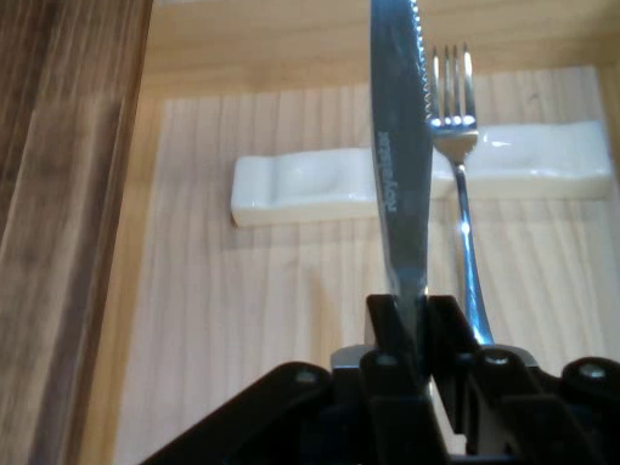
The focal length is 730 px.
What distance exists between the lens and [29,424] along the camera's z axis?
302 millimetres

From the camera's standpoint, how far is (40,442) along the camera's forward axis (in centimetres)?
29.8

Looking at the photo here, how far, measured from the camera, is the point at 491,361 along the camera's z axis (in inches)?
5.51

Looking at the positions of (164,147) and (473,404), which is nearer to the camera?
(473,404)

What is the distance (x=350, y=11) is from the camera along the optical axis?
17.12 inches

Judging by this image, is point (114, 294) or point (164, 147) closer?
point (114, 294)

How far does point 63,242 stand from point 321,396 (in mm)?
241

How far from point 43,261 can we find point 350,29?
0.757ft

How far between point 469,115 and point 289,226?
12.6 centimetres

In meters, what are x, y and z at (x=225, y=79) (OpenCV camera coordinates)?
(-0.057, -0.104, 0.492)

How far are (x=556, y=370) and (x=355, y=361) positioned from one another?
0.28m

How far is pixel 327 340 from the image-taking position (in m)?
0.42

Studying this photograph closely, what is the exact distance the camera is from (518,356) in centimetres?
14.3

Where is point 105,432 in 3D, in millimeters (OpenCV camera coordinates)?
(-114, 111, 410)

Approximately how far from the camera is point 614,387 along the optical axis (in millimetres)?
133

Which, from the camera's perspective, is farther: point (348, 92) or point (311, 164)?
point (348, 92)

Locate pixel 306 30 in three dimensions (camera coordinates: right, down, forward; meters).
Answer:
(-0.002, -0.124, 0.449)

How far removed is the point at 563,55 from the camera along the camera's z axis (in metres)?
0.46

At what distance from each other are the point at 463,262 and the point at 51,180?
228 millimetres

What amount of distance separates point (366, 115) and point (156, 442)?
0.787ft

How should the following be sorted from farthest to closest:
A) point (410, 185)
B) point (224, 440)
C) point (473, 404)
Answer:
1. point (410, 185)
2. point (473, 404)
3. point (224, 440)

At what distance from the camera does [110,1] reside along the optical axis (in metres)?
0.41

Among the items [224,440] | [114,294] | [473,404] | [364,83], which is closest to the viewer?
[224,440]
